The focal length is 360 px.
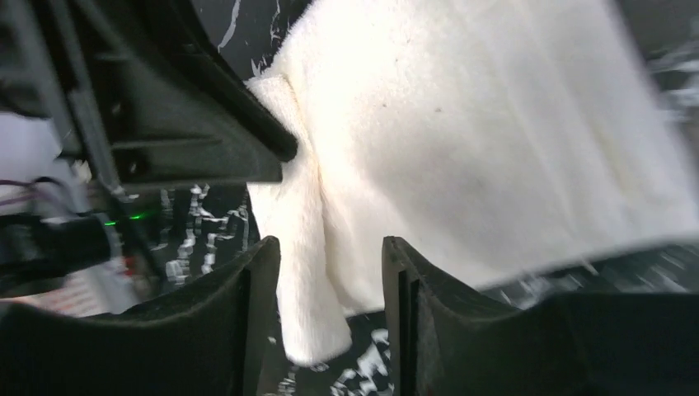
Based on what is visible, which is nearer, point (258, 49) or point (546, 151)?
point (546, 151)

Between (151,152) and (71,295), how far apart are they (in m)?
0.557

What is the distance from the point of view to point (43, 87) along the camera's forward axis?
152 mm

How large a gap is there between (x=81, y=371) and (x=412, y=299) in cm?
6.4

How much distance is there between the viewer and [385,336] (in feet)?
0.735

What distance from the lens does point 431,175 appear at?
0.174 m

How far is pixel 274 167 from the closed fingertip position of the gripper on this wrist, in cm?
5.7

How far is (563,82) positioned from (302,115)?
4.99 inches

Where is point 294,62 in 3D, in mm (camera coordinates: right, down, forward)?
(-30, -75, 192)

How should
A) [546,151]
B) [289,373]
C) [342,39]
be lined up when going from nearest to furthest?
[546,151], [342,39], [289,373]

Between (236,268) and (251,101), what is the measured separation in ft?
0.390

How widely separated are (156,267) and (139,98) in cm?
32.8

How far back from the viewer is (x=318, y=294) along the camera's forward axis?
0.653 feet

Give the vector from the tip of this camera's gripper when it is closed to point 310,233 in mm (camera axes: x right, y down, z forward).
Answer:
(-14, 0, 51)

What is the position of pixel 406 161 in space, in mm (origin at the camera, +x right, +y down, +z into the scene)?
(28, -20, 176)

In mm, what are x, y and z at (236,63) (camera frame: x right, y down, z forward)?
(-78, -95, 246)

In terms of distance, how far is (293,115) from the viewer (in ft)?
0.661

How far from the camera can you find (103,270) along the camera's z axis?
0.587 metres

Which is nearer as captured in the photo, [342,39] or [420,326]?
[420,326]

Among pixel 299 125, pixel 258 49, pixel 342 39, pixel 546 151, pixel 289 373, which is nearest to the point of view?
pixel 546 151

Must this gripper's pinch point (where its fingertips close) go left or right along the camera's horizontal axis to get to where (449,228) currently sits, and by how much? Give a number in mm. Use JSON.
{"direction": "right", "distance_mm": 58}

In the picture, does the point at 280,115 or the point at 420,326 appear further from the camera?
the point at 280,115

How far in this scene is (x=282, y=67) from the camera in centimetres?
20.0

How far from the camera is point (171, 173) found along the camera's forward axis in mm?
182

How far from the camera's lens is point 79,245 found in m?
0.413

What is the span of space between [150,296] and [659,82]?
0.530m

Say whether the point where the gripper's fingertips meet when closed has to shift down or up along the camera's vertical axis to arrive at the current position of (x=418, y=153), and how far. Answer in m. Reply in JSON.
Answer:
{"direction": "up", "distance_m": 0.041}
